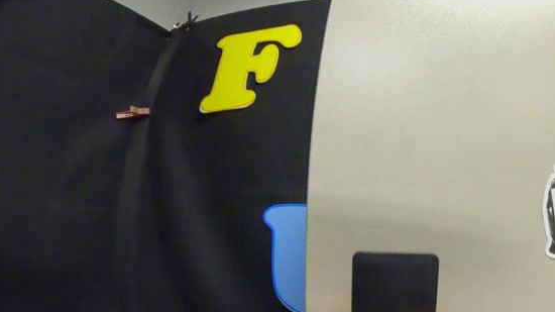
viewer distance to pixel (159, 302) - 83.4 centimeters
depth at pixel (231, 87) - 93.9 centimeters
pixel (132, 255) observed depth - 88.2 centimeters
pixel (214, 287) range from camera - 80.7 centimeters
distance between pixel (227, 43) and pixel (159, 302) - 87.9 centimeters
